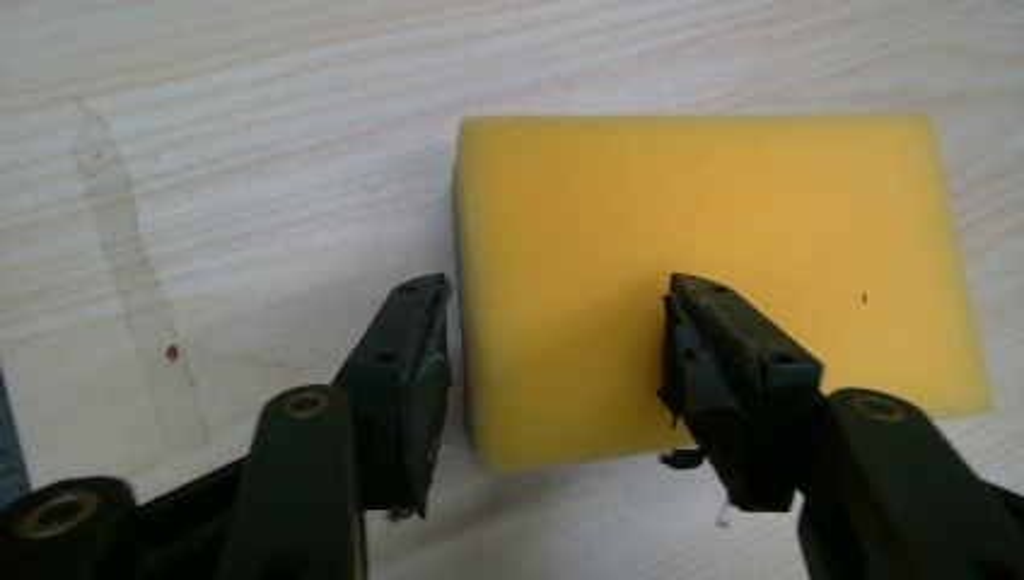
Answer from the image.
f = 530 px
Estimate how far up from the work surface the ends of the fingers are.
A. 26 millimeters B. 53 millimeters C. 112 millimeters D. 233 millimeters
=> A. 26 millimeters
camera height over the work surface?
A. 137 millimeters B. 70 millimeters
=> A. 137 millimeters
